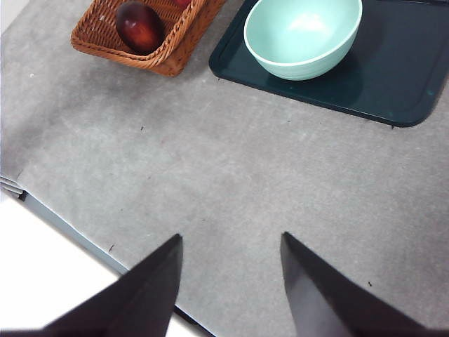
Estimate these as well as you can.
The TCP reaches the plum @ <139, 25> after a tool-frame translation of 120 millimetres to the left, 95 millimetres up and 358 millimetres forward.
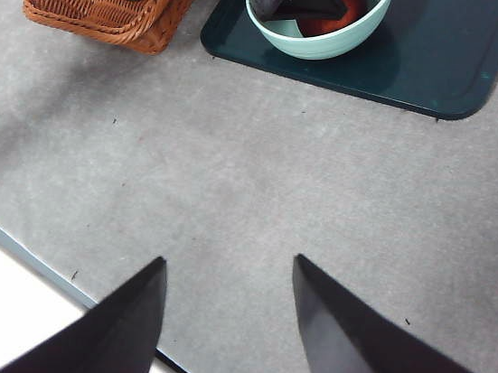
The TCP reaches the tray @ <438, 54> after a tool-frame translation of 167 millimetres to the right, 41 millimetres up and 232 millimetres forward.
